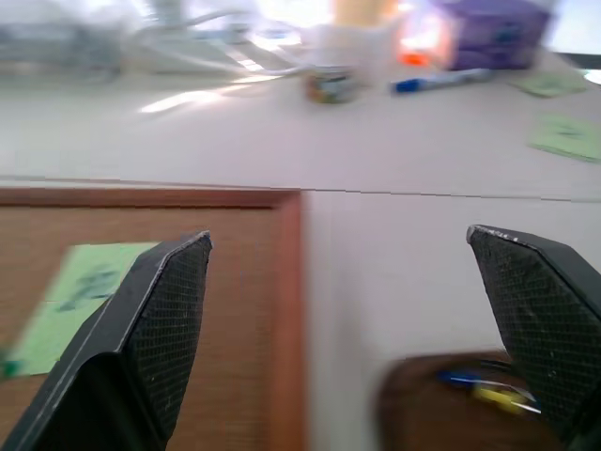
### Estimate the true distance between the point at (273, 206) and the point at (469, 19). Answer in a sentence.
The actual distance between the point at (273, 206) and the point at (469, 19) is close to 34.8 centimetres.

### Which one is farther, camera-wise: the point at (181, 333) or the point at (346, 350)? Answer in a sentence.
Of the pair the point at (181, 333) and the point at (346, 350), the one farther out is the point at (346, 350).

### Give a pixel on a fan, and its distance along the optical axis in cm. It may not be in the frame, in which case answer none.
none

